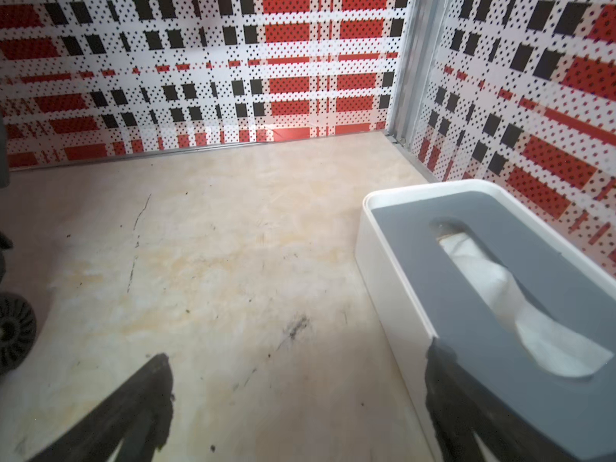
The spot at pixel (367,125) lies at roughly 50.4 cm from the camera.
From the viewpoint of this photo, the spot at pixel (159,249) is 26.4 cm away.
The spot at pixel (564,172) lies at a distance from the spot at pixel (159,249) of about 42.1 cm.
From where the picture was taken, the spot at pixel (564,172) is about 27.7 cm away.
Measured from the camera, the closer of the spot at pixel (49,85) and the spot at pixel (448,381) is the spot at pixel (448,381).
